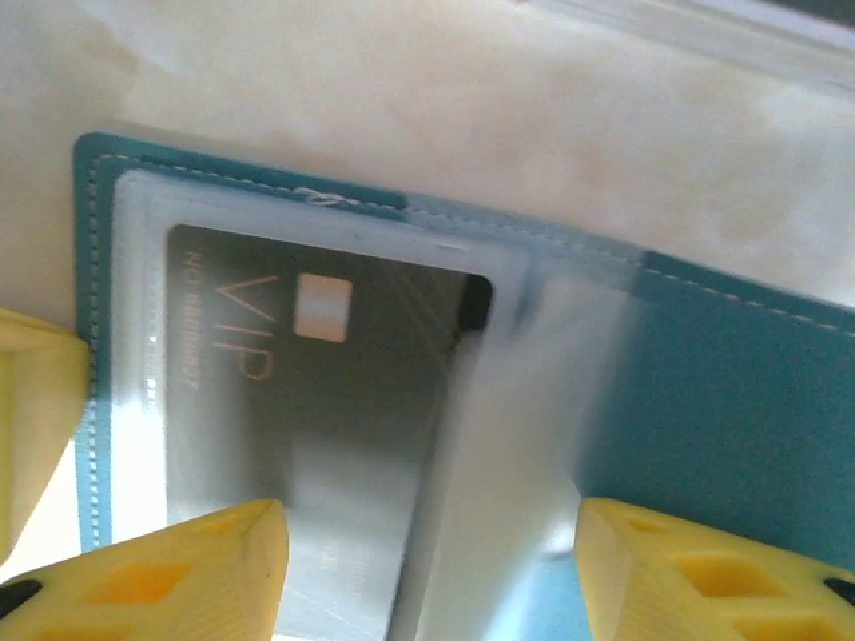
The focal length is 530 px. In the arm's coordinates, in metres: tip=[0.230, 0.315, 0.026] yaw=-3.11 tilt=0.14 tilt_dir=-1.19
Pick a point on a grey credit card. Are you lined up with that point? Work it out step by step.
Grey credit card: at (306, 401)
Where the gripper would land: (432, 497)
Offset right in the image ≈ -0.023 m
Offset up in the image ≈ 0.020 m
Image right, in the arm's axes = (cos(yaw), sin(yaw)) = (cos(-3.11), sin(-3.11)) = (-1.000, -0.032)
Image up, in the arm's axes = (-sin(yaw), cos(yaw)) = (0.032, -1.000)
Move = offset right × image right + offset up × image up = -0.023 × (-1.000, -0.032) + 0.020 × (0.032, -1.000) = (0.024, -0.019) m
Target = tip + move = (0.230, 0.315) + (0.024, -0.019) = (0.254, 0.296) m
Length of the move = √(0.024² + (-0.019)²) = 0.031 m
Lined up (within 0.02 m)? 0.031 ≥ 0.02, so no
